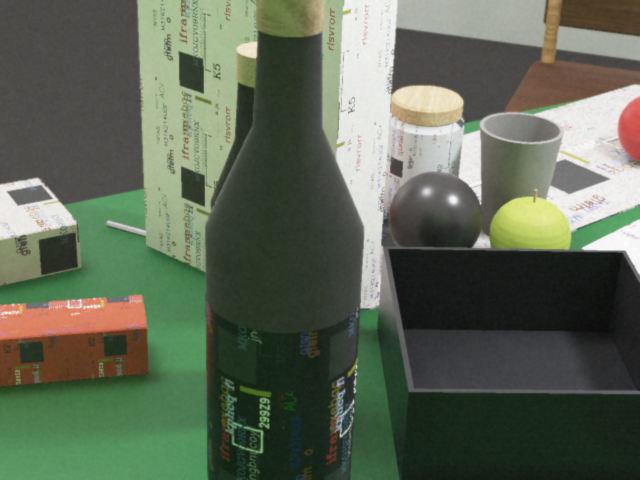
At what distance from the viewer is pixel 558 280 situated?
0.820 metres

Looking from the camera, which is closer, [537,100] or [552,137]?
[552,137]

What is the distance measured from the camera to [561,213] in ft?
2.944

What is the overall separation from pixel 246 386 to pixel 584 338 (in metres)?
0.348

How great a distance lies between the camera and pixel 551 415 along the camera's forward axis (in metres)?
0.663

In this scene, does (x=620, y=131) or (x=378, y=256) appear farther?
(x=620, y=131)

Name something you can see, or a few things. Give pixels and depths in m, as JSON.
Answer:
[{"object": "ball", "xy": [435, 212], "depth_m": 0.877}]

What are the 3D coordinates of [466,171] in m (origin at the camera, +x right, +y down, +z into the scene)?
(0.135, -0.063, 1.087)

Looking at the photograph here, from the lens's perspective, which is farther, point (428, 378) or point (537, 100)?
point (537, 100)

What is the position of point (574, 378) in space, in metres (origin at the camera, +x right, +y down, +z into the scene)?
(0.169, 0.092, 0.786)

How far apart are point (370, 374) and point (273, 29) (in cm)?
33.9

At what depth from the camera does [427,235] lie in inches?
34.66

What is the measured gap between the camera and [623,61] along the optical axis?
4031 millimetres

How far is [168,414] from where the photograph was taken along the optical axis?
2.423ft

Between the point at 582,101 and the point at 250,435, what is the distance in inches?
31.35

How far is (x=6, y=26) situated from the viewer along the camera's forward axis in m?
4.133

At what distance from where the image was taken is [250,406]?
0.567 meters

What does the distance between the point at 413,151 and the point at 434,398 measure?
32.7cm
